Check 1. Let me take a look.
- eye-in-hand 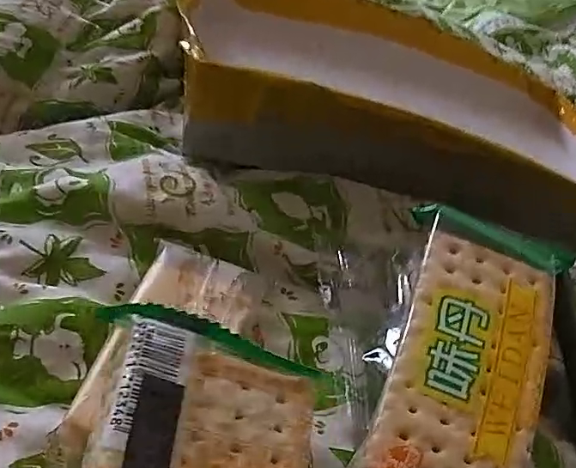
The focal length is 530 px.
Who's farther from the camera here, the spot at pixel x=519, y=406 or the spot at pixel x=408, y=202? The spot at pixel x=408, y=202
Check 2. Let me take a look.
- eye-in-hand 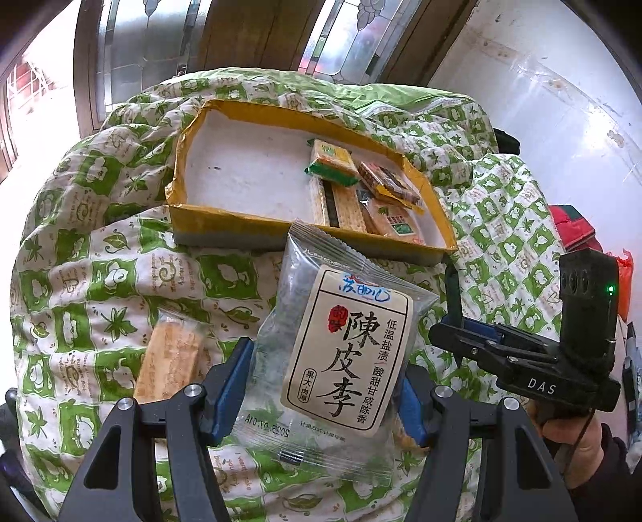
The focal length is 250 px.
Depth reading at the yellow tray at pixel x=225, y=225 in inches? Approximately 6.0in
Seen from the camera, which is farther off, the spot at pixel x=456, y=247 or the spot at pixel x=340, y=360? The spot at pixel x=456, y=247
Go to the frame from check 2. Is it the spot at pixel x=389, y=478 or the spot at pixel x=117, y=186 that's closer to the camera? The spot at pixel x=389, y=478
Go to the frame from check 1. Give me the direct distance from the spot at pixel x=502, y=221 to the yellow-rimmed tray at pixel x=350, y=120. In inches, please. Approximately 3.6in
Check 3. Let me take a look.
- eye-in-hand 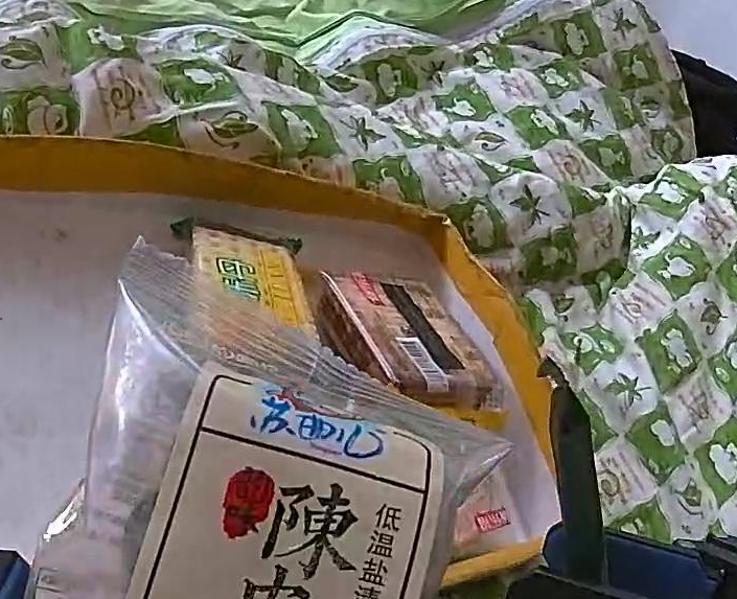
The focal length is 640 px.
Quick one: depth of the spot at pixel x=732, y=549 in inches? Approximately 7.3in
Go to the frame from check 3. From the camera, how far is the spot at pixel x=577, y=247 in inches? Approximately 16.0in
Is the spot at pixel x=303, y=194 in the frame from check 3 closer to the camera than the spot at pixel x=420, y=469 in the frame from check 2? Nope
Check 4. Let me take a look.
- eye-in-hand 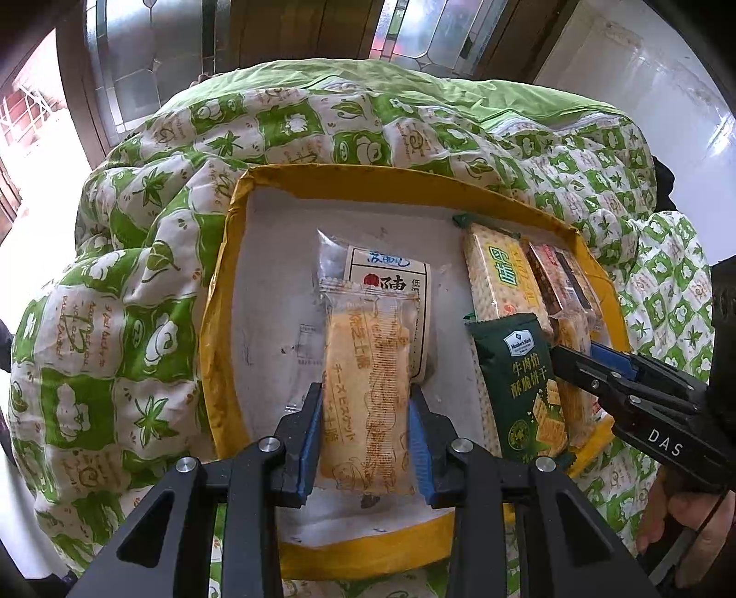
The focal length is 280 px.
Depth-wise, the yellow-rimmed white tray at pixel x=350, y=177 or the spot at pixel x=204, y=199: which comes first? The spot at pixel x=204, y=199
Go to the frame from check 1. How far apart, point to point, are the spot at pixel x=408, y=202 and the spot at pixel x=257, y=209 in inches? Approximately 2.5in
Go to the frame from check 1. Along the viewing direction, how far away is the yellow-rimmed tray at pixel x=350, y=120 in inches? Approximately 8.0in
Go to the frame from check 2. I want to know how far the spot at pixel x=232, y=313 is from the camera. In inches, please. Approximately 6.4in
